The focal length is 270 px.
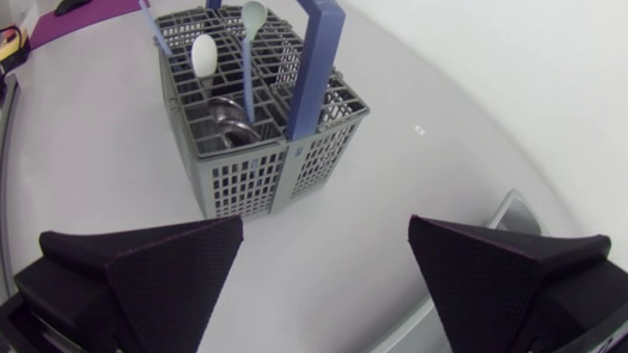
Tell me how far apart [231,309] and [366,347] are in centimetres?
13.0

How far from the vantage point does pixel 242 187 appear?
21.3cm

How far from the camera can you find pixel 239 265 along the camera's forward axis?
0.787 ft

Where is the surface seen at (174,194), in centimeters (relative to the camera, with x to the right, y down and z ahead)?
(-14.6, 2.1, 25.8)

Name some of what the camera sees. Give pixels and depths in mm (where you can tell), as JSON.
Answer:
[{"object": "purple mat", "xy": [89, 11]}, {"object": "white spoon", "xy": [203, 53], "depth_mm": 185}, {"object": "pale green spoon", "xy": [251, 14], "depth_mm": 214}]

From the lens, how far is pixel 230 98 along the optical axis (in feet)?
0.621

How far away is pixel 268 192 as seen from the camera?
23.7cm

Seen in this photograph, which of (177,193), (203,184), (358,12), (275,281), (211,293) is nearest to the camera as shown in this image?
(211,293)

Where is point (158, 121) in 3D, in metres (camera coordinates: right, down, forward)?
(-0.200, -0.066, 0.303)

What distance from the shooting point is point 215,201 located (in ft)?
0.686

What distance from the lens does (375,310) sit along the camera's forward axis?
0.244m

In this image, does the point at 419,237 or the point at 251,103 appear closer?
the point at 419,237

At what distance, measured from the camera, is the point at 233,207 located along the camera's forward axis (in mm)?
233

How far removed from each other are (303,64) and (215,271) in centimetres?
11.7

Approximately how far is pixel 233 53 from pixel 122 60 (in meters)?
0.291

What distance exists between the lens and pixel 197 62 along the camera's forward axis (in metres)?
0.185

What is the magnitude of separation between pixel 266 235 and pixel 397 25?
671 millimetres

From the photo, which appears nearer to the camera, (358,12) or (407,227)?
(407,227)
